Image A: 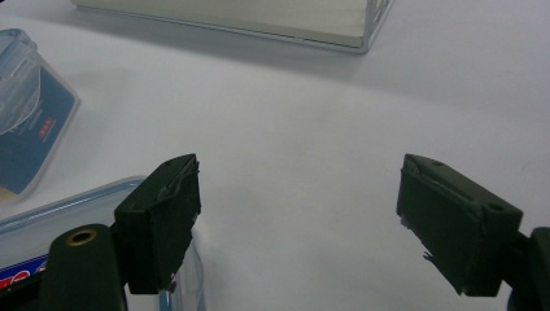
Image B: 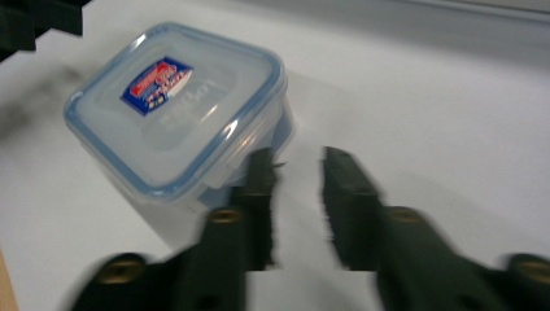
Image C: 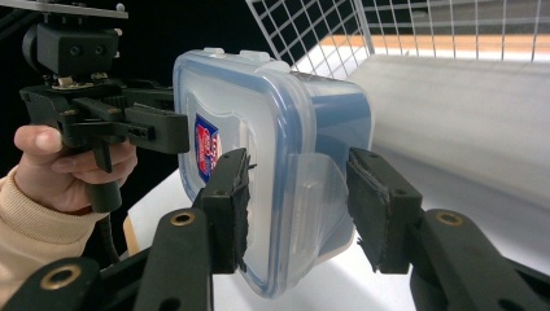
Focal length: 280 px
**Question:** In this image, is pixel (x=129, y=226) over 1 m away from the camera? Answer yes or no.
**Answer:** no

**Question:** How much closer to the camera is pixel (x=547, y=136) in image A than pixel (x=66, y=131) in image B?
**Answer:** 0.077 m

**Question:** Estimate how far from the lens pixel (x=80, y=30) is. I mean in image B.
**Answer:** 0.242 m

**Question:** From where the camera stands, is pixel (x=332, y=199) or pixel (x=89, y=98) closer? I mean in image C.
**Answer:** pixel (x=332, y=199)

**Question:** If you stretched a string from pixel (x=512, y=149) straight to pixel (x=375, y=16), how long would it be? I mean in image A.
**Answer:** 0.139 m

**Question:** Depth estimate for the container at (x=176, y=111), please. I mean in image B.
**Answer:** 0.136 m

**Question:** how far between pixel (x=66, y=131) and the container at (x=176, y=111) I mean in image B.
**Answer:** 0.176 m

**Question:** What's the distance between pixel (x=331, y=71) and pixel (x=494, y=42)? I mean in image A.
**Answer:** 0.128 m

